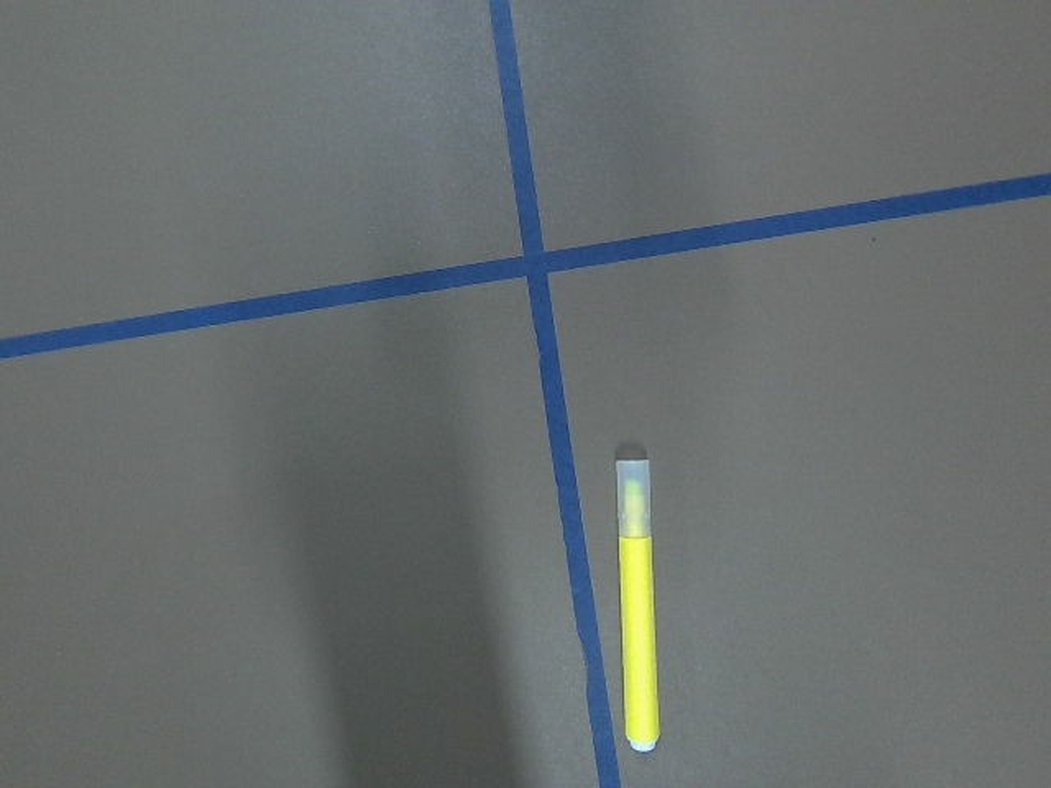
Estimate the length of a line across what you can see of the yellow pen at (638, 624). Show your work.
True span ≈ 14.0 cm
Edge pixels: (633, 457), (642, 752)
Apparent span = sqrt((642 - 633)^2 + (752 - 457)^2) = 295 px
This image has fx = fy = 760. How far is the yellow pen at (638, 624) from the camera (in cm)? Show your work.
Depth = focal length * true span / apparent span = 760 * 14.0 / 295 = 36.1 cm
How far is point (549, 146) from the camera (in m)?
0.368
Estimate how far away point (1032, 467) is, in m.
0.354
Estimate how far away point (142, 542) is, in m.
0.381
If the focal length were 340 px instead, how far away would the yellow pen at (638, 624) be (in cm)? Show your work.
Depth = focal length * true span / apparent span = 340 * 14.0 / 295 = 16.1 cm
